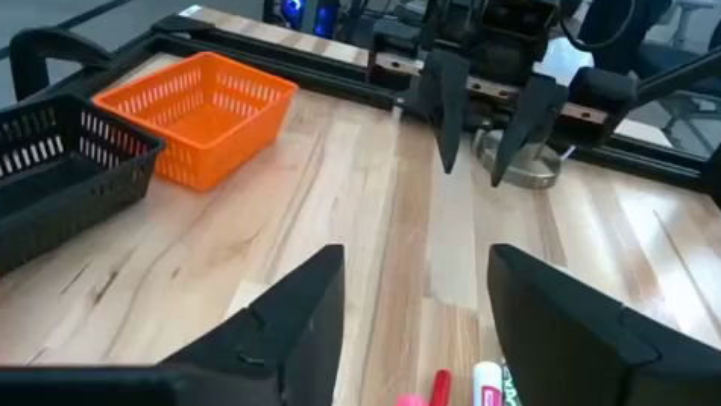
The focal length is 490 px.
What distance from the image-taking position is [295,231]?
1.335 feet

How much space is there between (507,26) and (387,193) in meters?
0.201

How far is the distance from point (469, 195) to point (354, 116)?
6.94 inches

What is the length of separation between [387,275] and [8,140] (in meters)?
0.308

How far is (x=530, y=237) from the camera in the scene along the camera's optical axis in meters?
0.464

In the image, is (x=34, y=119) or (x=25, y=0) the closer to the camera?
(x=34, y=119)

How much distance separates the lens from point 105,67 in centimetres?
51.9

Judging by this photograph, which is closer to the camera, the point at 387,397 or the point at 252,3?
the point at 387,397

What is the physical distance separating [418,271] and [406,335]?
0.066 m

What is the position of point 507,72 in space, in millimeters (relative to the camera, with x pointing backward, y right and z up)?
(-339, 104, 92)

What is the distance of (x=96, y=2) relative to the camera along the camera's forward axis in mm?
2890

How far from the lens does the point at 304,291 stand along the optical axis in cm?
8.2

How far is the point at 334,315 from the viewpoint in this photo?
0.091 meters

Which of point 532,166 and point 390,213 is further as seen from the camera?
point 532,166

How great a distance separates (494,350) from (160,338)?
0.223 metres

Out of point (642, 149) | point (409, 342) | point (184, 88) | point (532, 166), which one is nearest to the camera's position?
point (409, 342)

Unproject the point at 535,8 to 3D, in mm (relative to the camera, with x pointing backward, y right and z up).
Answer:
(-300, 110, 122)

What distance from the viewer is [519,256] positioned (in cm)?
9.9

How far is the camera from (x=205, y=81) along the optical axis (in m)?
0.526

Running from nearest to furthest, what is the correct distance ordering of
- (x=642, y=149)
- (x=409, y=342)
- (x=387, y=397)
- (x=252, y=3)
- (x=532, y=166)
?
(x=387, y=397)
(x=409, y=342)
(x=532, y=166)
(x=642, y=149)
(x=252, y=3)

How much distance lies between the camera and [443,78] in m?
0.325

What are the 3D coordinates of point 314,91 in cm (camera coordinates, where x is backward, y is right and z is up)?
(-61.7, -5.7, 14.0)

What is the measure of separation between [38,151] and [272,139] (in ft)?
0.656
